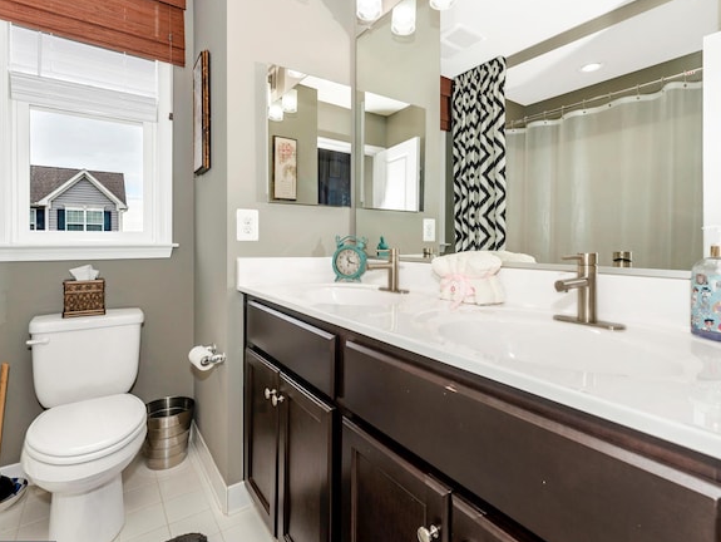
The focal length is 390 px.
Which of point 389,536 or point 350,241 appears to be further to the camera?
point 350,241

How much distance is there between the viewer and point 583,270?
908 mm

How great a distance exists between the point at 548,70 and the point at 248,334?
131cm

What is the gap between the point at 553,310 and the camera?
101cm

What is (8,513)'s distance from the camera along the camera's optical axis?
1529mm

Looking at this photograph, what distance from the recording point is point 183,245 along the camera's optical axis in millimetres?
2046

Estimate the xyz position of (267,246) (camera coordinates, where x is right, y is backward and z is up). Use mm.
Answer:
(-384, -1595, 101)

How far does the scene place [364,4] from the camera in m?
1.66

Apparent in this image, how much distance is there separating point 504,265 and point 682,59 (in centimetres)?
60

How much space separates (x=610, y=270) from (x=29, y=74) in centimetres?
234

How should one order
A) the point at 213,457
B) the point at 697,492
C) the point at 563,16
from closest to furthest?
1. the point at 697,492
2. the point at 563,16
3. the point at 213,457

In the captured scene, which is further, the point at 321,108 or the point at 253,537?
the point at 321,108

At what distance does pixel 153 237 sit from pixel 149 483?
1.16m

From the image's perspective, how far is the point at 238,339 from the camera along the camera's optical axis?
155 cm

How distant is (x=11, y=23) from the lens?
5.38 feet

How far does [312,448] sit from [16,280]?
5.27ft

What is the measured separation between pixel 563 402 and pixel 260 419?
116 cm

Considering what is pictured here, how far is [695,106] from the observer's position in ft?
2.67

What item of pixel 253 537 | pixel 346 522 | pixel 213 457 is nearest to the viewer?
pixel 346 522

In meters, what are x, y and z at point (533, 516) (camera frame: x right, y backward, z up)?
(0.22, -0.49, -0.32)

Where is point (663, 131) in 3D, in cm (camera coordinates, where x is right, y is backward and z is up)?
(67, -85, 31)

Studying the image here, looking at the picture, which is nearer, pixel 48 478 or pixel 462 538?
pixel 462 538

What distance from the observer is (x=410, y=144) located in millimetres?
1603
